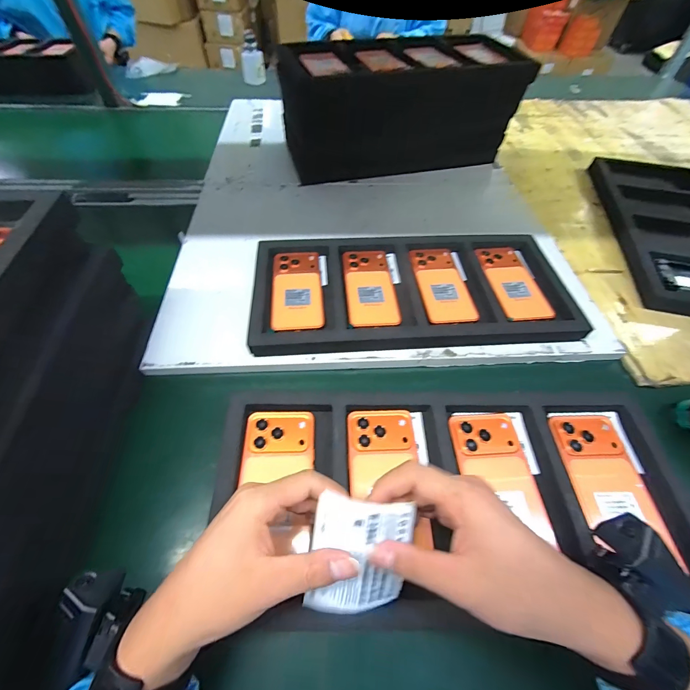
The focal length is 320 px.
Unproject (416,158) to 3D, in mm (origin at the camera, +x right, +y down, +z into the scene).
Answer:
(165, -434, 759)

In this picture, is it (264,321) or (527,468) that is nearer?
(527,468)

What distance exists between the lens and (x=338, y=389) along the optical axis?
421 mm

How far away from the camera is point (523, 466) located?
0.356m

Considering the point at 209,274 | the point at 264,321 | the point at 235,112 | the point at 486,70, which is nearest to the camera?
the point at 264,321

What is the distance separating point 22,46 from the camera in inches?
39.12

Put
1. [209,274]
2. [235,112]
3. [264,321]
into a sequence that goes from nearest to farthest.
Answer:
[264,321] → [209,274] → [235,112]

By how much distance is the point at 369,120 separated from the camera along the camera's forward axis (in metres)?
0.633

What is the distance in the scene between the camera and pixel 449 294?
1.669 feet

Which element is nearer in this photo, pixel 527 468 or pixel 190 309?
pixel 527 468

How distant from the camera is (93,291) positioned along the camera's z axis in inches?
13.46

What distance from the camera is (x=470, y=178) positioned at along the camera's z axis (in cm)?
76.8

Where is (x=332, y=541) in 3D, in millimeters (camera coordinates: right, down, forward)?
(-9, 139, 227)

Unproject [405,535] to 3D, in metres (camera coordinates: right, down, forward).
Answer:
(0.044, 0.138, 0.234)

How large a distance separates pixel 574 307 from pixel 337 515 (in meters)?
0.475

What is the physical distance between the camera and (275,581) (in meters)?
0.199

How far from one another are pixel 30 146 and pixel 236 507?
72.56 inches

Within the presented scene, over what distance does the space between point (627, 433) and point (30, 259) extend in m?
0.636

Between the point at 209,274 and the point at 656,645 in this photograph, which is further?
the point at 209,274

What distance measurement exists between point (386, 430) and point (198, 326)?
0.321 m

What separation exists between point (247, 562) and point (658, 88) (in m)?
2.305

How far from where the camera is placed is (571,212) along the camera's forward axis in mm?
698

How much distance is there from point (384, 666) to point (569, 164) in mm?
1048
